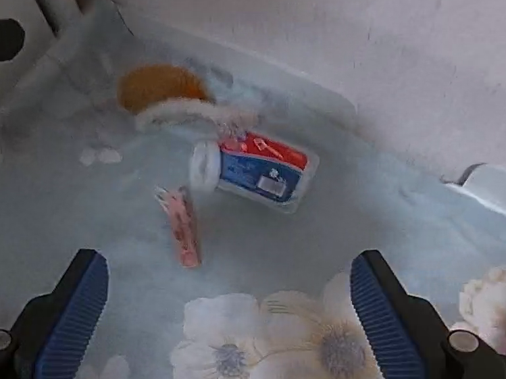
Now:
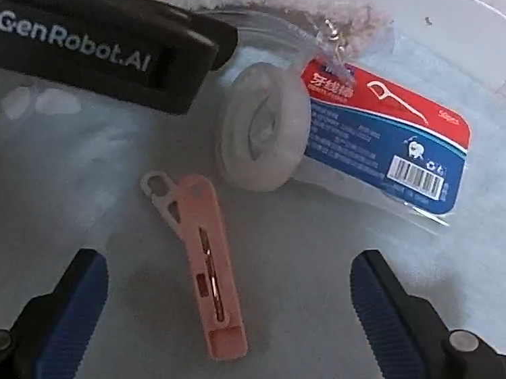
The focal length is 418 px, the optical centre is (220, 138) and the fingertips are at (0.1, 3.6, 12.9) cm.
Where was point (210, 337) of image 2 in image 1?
[181, 257]
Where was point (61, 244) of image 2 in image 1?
[117, 228]
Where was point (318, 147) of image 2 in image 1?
[227, 175]
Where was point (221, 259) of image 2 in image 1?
[189, 225]
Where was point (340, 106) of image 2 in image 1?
[239, 155]
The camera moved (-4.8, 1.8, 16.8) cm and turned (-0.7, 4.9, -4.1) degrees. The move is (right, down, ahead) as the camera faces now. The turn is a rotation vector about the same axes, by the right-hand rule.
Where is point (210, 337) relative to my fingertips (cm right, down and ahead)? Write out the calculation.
Same point in image 1: (181, 257)
Lens distortion: too large to triangulate
Estimated depth ≈ 14.7 cm
Right of the camera ≈ -0.4 cm
Down from the camera ≈ 7.6 cm
From the fingertips = (right, down, depth) - fingertips = (-0.4, 7.6, 14.7) - (0.1, 3.6, 12.9) = (-0.5, 4.0, 1.8) cm
If I closed now, would that point be between the fingertips? no
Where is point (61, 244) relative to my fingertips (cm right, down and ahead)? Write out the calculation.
Same point in image 1: (117, 228)
Lens distortion: too large to triangulate
Estimated depth ≈ 17.6 cm
Right of the camera ≈ -7.2 cm
Down from the camera ≈ 4.8 cm
From the fingertips = (right, down, depth) - fingertips = (-7.2, 4.8, 17.6) - (0.1, 3.6, 12.9) = (-7.3, 1.2, 4.7) cm
If I closed now, would that point be between the fingertips? no
